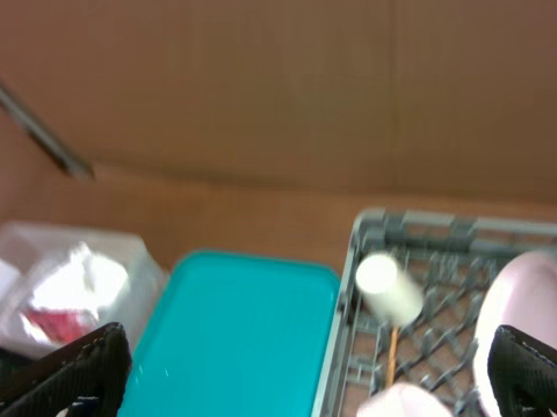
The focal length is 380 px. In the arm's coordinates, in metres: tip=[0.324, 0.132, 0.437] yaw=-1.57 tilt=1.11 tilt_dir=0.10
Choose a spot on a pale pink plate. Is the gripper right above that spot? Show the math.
Pale pink plate: pixel (537, 313)
Going straight down, the gripper lands: below the image
Error right in the image ≈ 0.190 m
Error up in the image ≈ 0.133 m
Image right, in the arm's axes = (cos(yaw), sin(yaw)) = (cos(-1.57), sin(-1.57)) = (0.001, -1.000)
Image up, in the arm's axes = (-sin(yaw), cos(yaw)) = (1.000, 0.001)
Move = error right × image right + error up × image up = 0.190 × (0.001, -1.000) + 0.133 × (1.000, 0.001) = (0.133, -0.190) m
Target = tip + move = (0.324, 0.132) + (0.133, -0.190) = (0.457, -0.058) m
Distance to move = √(0.133² + (-0.190)²) = 0.232 m
Lined up (within 0.02 m)? 0.232 ≥ 0.02, so no
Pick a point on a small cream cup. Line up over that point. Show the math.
Small cream cup: pixel (386, 287)
Going straight down, the gripper lands: below the image
Error right in the image ≈ 0.033 m
Error up in the image ≈ 0.183 m
Image right, in the arm's axes = (cos(yaw), sin(yaw)) = (cos(-1.57), sin(-1.57)) = (0.001, -1.000)
Image up, in the arm's axes = (-sin(yaw), cos(yaw)) = (1.000, 0.001)
Move = error right × image right + error up × image up = 0.033 × (0.001, -1.000) + 0.183 × (1.000, 0.001) = (0.183, -0.033) m
Target = tip + move = (0.324, 0.132) + (0.183, -0.033) = (0.507, 0.099) m
Distance to move = √(0.183² + (-0.033)²) = 0.186 m
Already lined up (within 0.02 m)? 0.186 ≥ 0.02, so no
